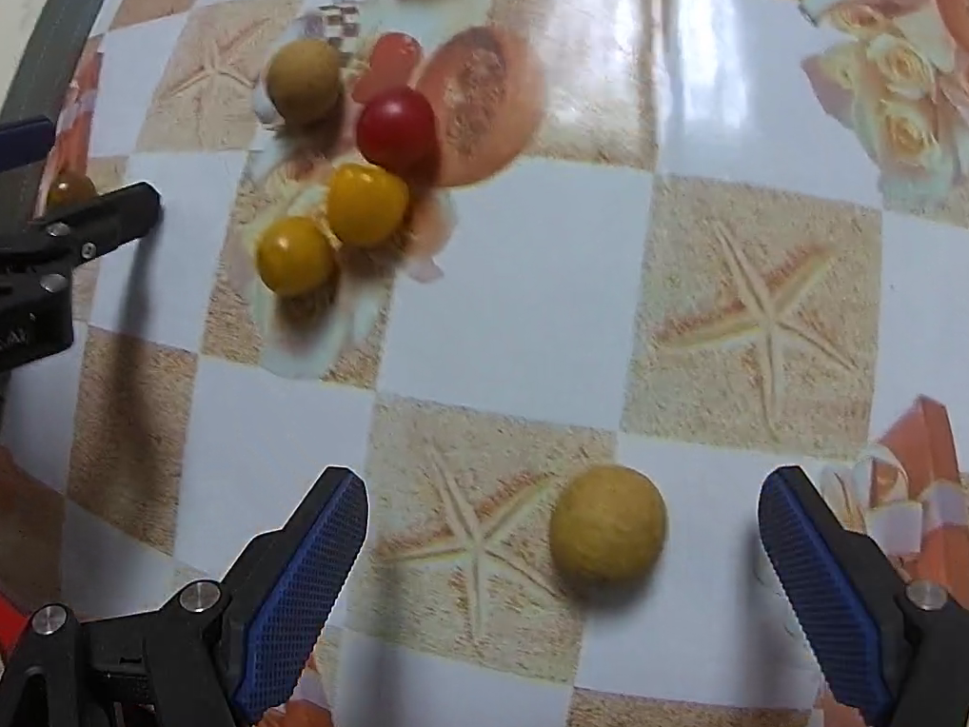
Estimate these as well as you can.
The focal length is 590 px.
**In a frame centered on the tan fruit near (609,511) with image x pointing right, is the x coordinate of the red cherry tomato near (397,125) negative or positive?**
Negative.

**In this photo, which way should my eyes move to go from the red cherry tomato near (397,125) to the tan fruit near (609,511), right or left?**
Right.

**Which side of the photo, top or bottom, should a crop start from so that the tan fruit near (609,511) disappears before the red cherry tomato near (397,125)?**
Bottom.

